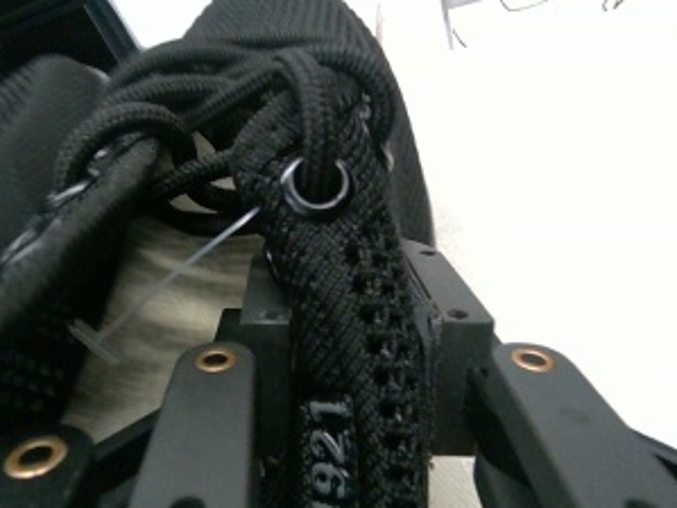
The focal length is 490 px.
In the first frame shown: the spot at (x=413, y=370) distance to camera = 78 mm
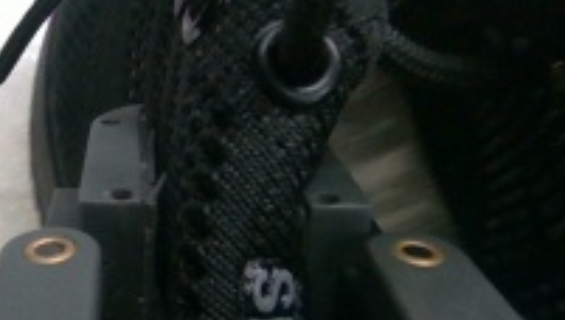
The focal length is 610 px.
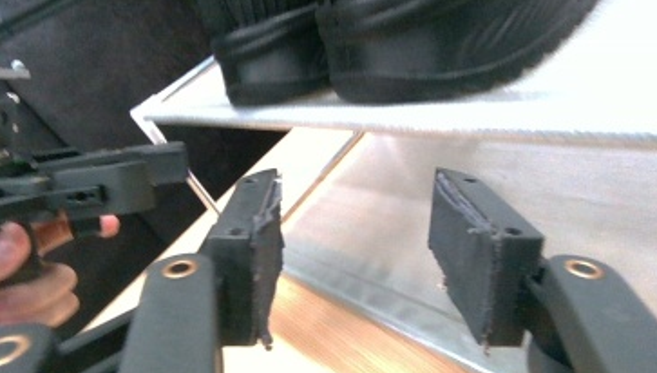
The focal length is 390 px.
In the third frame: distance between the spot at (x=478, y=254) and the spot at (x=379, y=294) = 262 mm
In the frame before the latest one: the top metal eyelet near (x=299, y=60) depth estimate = 84 mm
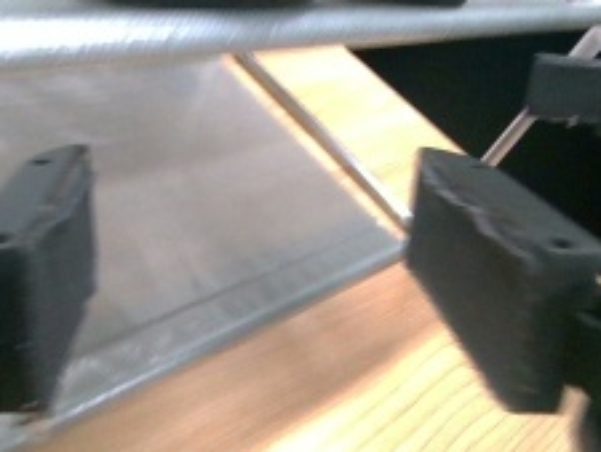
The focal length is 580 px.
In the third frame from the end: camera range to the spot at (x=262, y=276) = 80 mm
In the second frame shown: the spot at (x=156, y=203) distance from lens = 84 mm
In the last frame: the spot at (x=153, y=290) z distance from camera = 314 mm
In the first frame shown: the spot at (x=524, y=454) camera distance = 63 mm
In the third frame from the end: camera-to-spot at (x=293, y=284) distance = 81 mm
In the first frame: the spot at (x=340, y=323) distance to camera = 78 mm
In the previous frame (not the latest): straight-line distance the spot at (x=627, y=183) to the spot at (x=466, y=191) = 281 mm
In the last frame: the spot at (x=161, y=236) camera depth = 342 mm
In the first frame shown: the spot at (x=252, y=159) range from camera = 81 mm
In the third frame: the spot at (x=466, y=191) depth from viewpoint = 92 mm
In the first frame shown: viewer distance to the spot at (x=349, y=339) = 77 mm
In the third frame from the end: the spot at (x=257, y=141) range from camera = 83 mm
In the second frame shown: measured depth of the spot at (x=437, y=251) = 81 mm
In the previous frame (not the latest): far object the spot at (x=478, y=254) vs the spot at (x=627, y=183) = The spot at (x=627, y=183)
